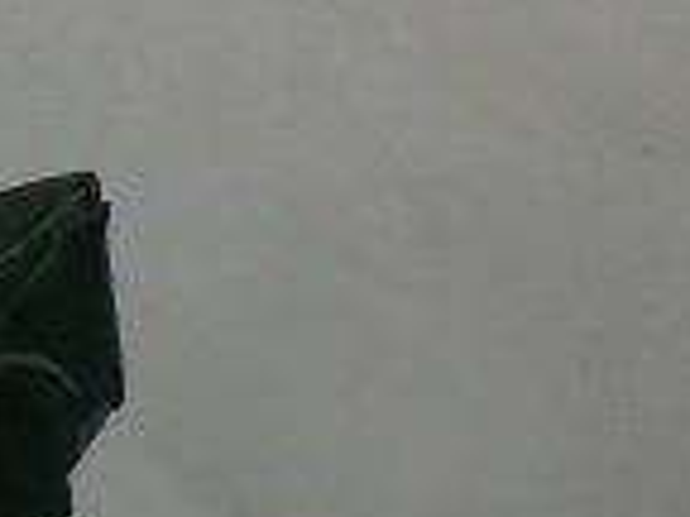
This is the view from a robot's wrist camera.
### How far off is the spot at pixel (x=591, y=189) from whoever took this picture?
0.198 meters

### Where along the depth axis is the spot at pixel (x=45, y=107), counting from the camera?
0.227 meters

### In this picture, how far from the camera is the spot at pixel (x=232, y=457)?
0.182 meters

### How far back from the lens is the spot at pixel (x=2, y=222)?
0.085 meters

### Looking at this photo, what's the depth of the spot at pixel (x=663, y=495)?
0.167 meters

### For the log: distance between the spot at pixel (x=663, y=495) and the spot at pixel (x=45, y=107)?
0.146 meters

